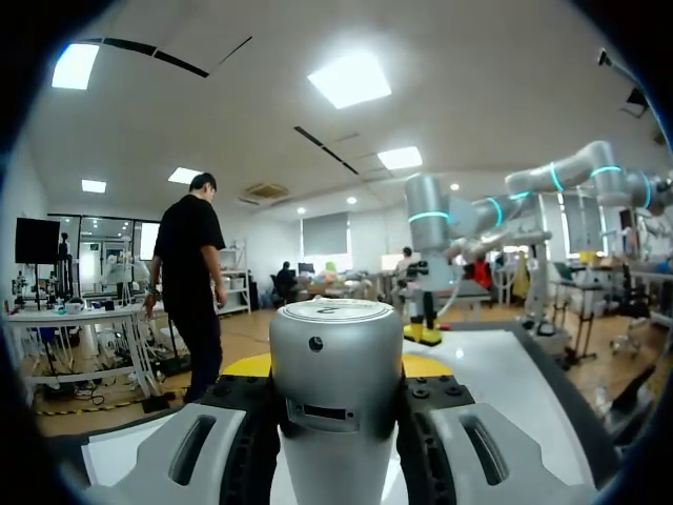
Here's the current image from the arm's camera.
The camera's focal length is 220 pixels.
The point at 228,136 appears at a camera distance of 2.21 m.
The range from the camera to the point at 411,326 is 0.50 m.
The estimated depth of the point at 290,199 from the camera is 4.94 m.
As far as I can tell, the point at 474,194 is 4.42 m from the camera.
In this image, the depth of the point at 408,87 is roughly 1.62 m.
Between the point at 201,146 and the point at 314,178, the greater distance from the camera belongs to the point at 314,178.
The straight-line distance between the point at 290,199 and the point at 474,194 is 4.35 m.
